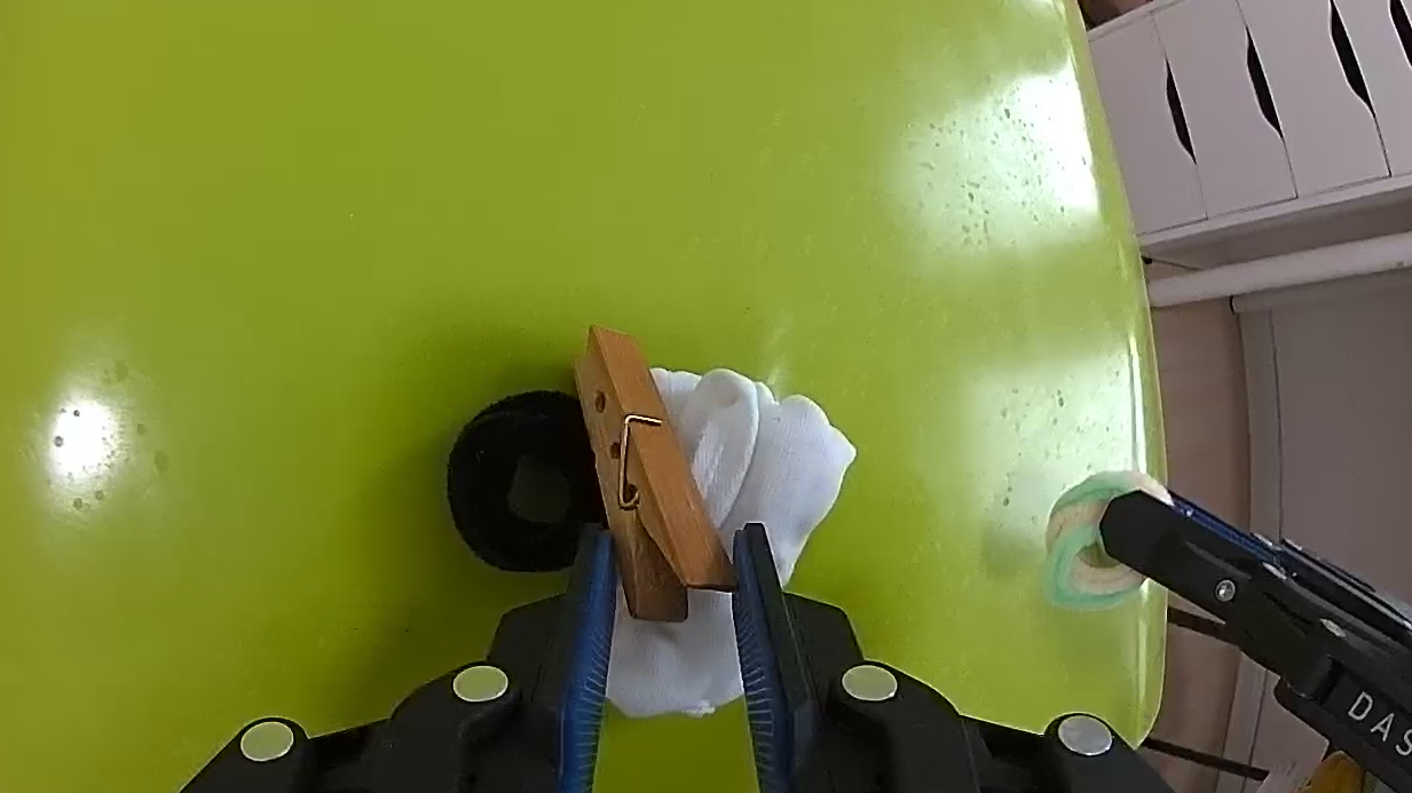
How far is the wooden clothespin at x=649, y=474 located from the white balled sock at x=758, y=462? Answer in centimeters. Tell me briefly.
Somewhere around 2 centimeters.

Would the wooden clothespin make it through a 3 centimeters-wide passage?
Yes.

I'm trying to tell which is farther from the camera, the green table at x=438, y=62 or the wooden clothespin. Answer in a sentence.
My answer is the green table.

